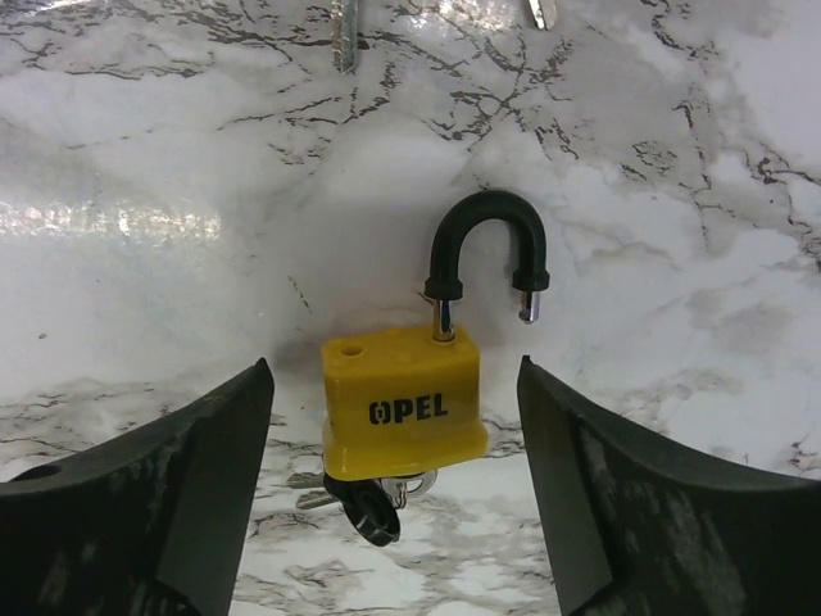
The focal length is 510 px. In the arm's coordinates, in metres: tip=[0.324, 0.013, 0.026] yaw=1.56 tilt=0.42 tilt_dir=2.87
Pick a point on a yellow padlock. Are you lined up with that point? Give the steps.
Yellow padlock: pixel (400, 398)
Where the gripper would land: (393, 377)
Gap right in the image ≈ 0.001 m
Gap up in the image ≈ 0.002 m
Image right, in the arm's axes = (cos(yaw), sin(yaw)) = (cos(1.56), sin(1.56)) = (0.011, 1.000)
Image up, in the arm's axes = (-sin(yaw), cos(yaw)) = (-1.000, 0.011)
Move = gap right × image right + gap up × image up = 0.001 × (0.011, 1.000) + 0.002 × (-1.000, 0.011) = (-0.002, 0.001) m
New position = tip + move = (0.324, 0.013) + (-0.002, 0.001) = (0.322, 0.014) m
Length of the move = √((-0.002)² + 0.001²) = 0.002 m
Lined up (within 0.02 m)? 0.002 < 0.02, so yes
